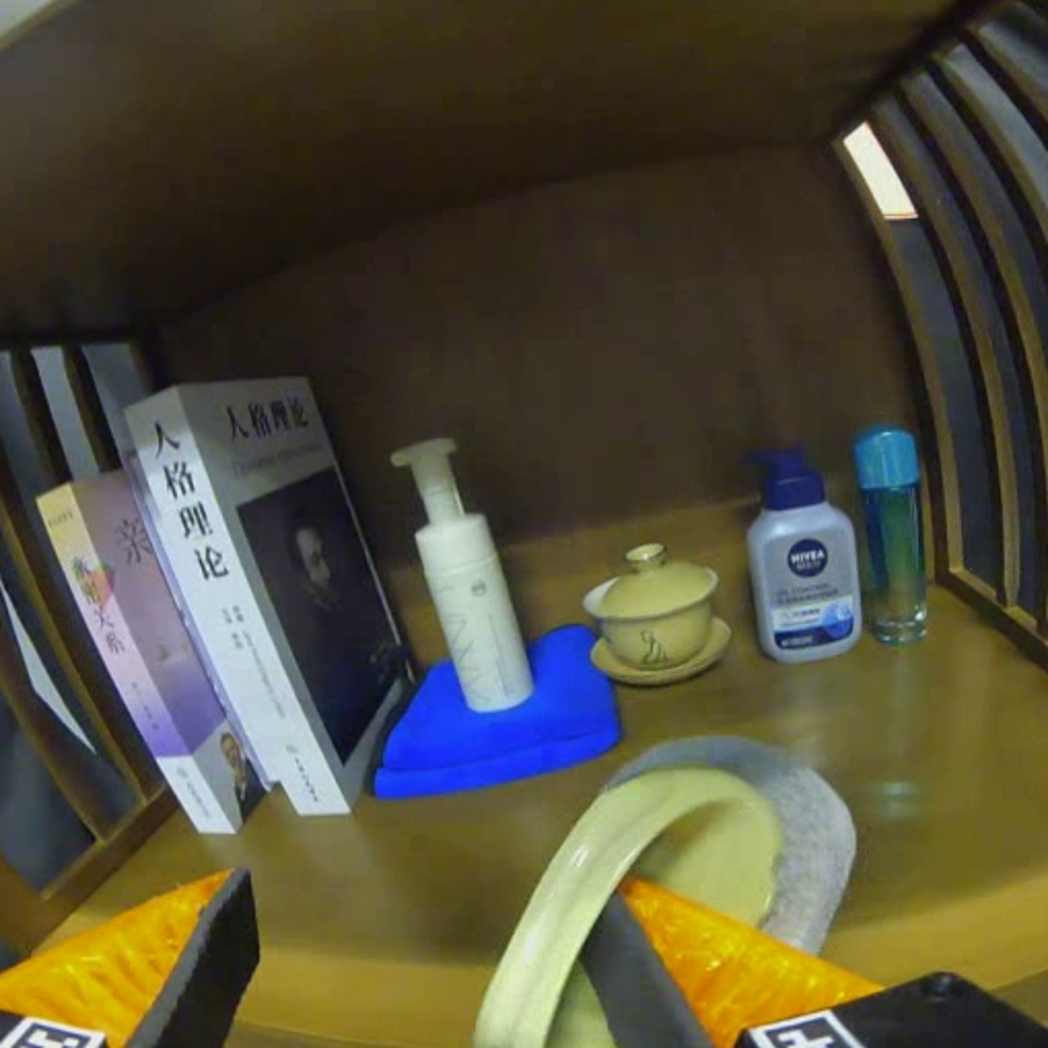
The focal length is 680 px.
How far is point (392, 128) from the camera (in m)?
0.237
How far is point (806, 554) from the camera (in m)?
0.328
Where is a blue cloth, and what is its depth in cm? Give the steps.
Pixel: (451, 748)
Opposite edges: (383, 751), (610, 682)
Apparent size = √((610 − 383)² + (751 − 682)²) = 237 px
Actual size ≈ 13.2 cm
Distance from the camera = focal length × actual size / apparent size = 680 × 13.2 / 237 = 37.9 cm
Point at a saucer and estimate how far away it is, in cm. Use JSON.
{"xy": [715, 641], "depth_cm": 38.5}
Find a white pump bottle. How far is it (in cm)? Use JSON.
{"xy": [460, 559], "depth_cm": 37.2}
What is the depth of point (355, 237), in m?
0.398
